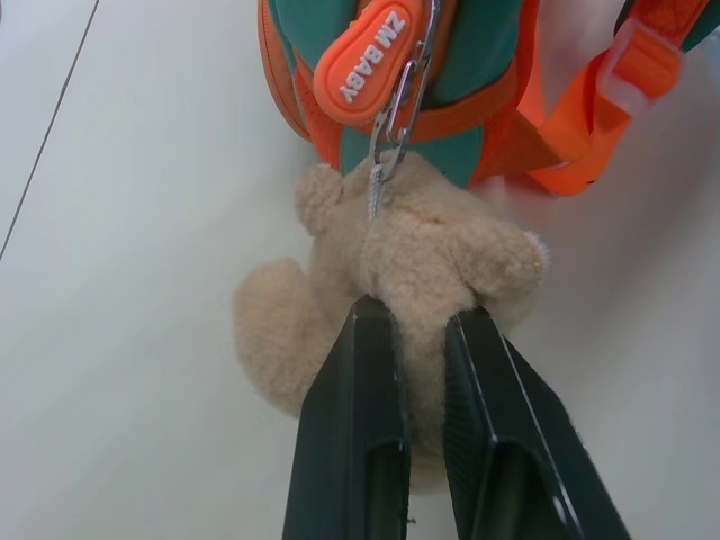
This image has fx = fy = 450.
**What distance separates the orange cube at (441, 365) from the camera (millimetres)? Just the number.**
no orange cube in this image

**Depth to the spot at pixel (377, 368), please. I need it in millimetres. Just the number.**
67

**Give me the depth of the spot at pixel (429, 219). I need it in millimetres. Just the number.**
90

